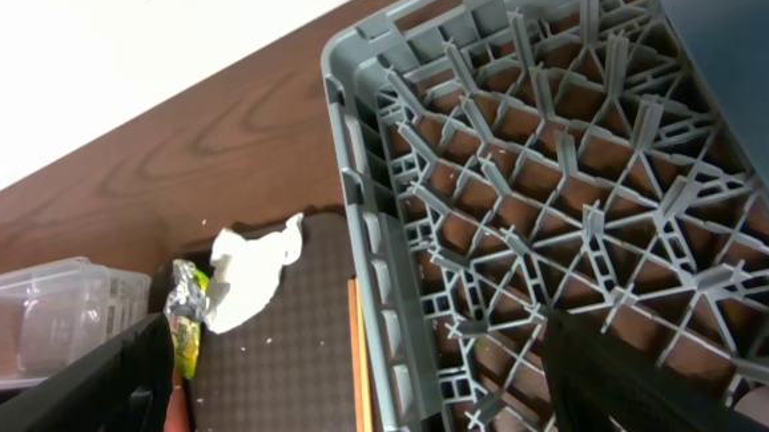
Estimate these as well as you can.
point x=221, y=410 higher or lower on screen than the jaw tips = lower
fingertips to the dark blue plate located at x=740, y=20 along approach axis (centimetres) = 10.4
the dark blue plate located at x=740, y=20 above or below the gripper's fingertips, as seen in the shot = above
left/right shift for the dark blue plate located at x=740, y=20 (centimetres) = right: 14.3
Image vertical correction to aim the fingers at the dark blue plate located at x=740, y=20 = up
